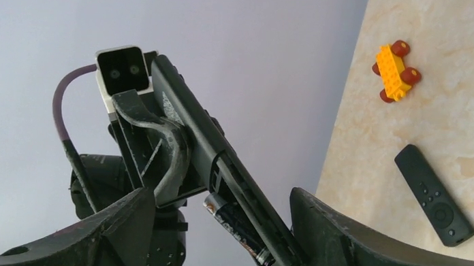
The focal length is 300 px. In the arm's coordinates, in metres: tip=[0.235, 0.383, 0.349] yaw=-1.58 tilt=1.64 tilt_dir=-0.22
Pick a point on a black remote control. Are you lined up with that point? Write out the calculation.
Black remote control: pixel (453, 228)
Going straight down, the gripper lands at: (220, 192)
Gap right in the picture ≈ -0.082 m, after correcting for the viewing angle (in raw pixels, the point is right of the landing spot)
Gap up in the picture ≈ 0.114 m, after correcting for the viewing angle (in raw pixels, the point is below the landing spot)
Picture right, in the arm's axes = (cos(yaw), sin(yaw)) = (cos(-1.58), sin(-1.58)) = (-0.009, -1.000)
Picture up, in the arm's axes = (-sin(yaw), cos(yaw)) = (1.000, -0.009)
Move = gap right * picture right + gap up * picture up = -0.082 * (-0.009, -1.000) + 0.114 * (1.000, -0.009) = (0.115, 0.081) m
New position = tip + move = (0.235, 0.383) + (0.115, 0.081) = (0.350, 0.464) m
Distance to move = sqrt(0.115^2 + 0.081^2) = 0.141 m
Lined up (within 0.02 m)? 0.141 >= 0.02, so no
